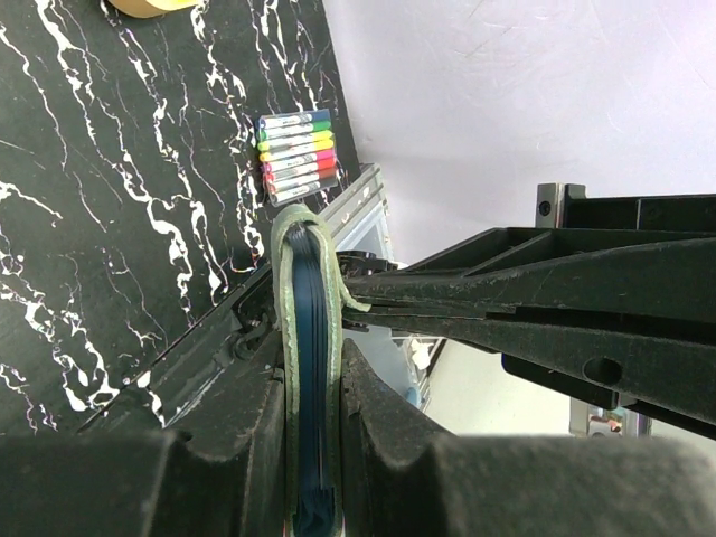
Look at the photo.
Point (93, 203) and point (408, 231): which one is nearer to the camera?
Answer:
Point (93, 203).
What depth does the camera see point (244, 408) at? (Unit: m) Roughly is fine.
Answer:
0.08 m.
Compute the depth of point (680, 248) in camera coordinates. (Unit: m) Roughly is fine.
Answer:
0.13 m.
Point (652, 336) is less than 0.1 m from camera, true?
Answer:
No.
